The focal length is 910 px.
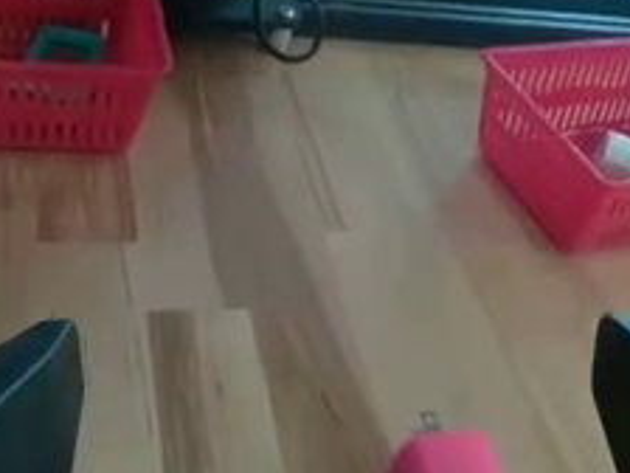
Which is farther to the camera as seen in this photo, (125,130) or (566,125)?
(566,125)

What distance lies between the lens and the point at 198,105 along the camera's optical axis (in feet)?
1.591

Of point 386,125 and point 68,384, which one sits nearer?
point 68,384

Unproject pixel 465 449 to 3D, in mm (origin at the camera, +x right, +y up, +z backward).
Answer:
(51, -72, -319)

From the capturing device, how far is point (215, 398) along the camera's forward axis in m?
0.352

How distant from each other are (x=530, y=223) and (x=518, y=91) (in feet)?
0.226

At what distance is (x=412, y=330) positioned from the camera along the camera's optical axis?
40.2cm

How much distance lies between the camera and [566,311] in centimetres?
43.3

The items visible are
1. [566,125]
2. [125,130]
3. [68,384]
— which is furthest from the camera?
[566,125]

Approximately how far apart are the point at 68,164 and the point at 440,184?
7.49 inches

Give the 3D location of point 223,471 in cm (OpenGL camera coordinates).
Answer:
(-3.3, -8.4, -33.0)

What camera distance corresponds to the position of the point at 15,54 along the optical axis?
481mm

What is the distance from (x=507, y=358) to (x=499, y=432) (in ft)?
0.131

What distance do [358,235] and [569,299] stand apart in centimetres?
10.4

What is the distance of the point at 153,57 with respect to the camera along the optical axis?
429 mm

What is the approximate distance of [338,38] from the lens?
22.39 inches

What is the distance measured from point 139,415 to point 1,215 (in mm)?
119

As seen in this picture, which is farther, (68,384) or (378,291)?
(378,291)

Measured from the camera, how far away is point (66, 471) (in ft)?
0.324

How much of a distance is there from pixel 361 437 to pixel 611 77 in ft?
0.955

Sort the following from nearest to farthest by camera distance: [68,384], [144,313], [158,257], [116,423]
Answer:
[68,384] < [116,423] < [144,313] < [158,257]

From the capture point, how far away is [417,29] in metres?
0.581

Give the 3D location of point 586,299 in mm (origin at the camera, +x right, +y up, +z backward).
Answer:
(129, -30, -443)
